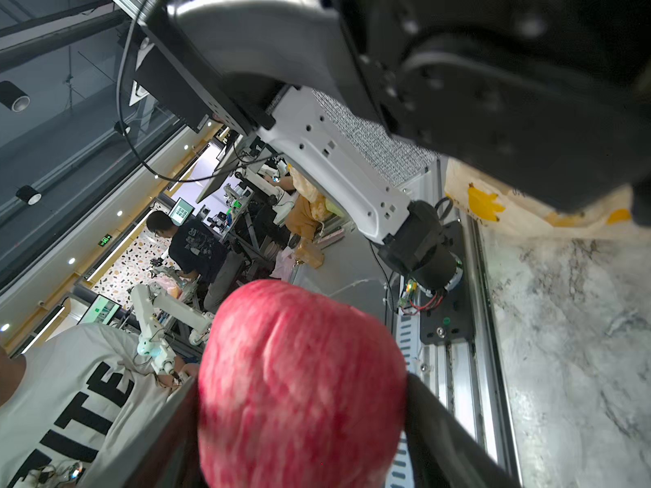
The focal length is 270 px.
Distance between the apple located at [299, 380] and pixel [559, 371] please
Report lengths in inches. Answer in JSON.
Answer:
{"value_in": 13.0}
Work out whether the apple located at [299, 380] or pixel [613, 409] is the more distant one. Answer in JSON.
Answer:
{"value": "pixel [613, 409]"}
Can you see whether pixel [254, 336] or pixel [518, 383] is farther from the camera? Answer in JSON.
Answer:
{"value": "pixel [518, 383]"}
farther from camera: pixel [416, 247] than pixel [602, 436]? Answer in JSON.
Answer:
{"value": true}
